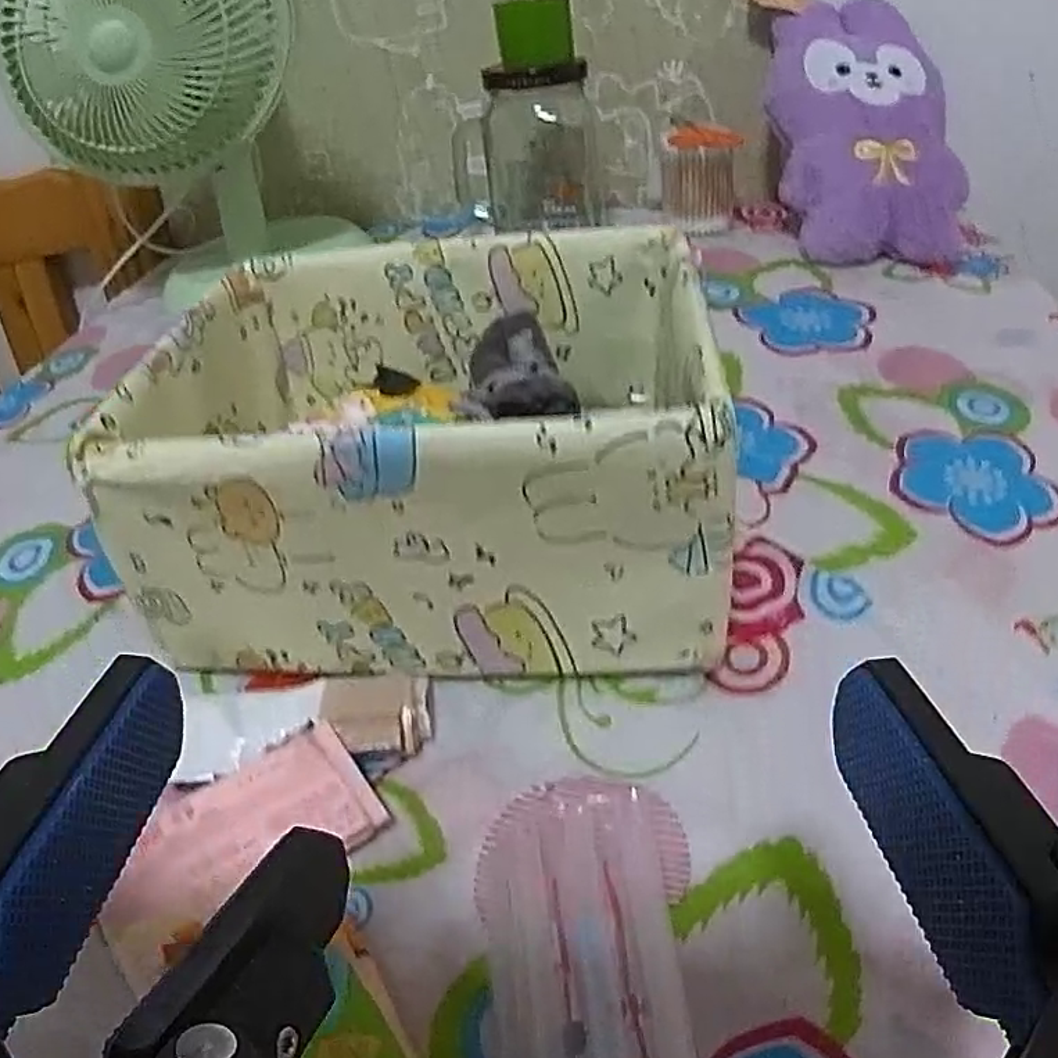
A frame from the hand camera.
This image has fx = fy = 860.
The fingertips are 11 centimetres off the tabletop.
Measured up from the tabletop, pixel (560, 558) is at 5 centimetres.
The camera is 21 centimetres above the tabletop.
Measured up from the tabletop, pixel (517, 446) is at 9 centimetres.
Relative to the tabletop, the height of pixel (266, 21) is 20 centimetres.
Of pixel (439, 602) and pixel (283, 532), pixel (439, 602) is lower.
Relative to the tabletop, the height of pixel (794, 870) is 0 centimetres.
